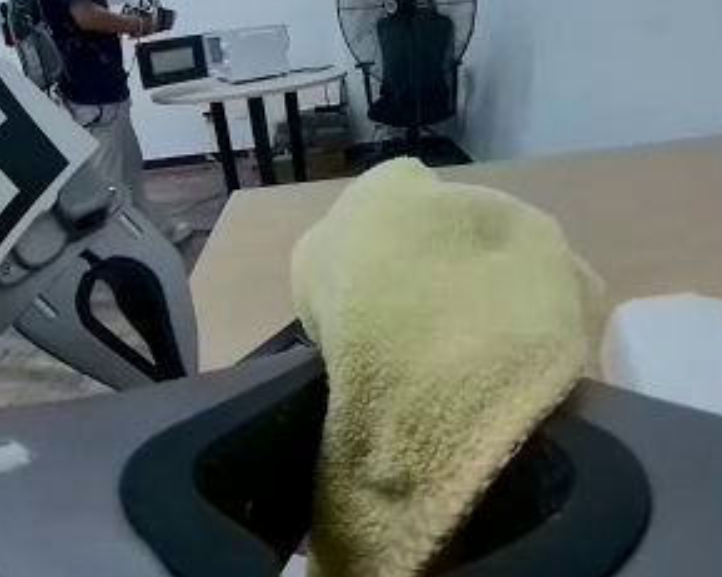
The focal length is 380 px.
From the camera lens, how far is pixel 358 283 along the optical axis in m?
0.082

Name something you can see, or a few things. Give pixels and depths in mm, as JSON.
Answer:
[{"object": "cloth", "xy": [428, 315], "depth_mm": 80}]

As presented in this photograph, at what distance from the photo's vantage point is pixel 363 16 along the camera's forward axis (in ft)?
4.944

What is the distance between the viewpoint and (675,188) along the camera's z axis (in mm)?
398

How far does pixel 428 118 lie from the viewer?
209.1cm

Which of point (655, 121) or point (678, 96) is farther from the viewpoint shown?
point (655, 121)

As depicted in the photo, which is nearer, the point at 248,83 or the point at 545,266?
the point at 545,266

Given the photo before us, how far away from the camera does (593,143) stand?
106.4cm

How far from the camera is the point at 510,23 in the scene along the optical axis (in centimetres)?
133.3

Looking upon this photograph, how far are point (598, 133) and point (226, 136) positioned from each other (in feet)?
5.885

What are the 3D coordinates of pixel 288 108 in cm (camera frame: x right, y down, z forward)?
(-41.4, -95.4, 187.1)

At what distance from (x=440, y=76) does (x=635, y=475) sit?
2.223m

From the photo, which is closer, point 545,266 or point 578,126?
point 545,266

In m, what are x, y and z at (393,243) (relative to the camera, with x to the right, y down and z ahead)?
(0.007, -0.010, 0.086)

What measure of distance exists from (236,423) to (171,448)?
1.3cm

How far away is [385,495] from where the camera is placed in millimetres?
85

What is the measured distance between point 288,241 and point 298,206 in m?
0.082

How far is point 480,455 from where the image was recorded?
75 mm
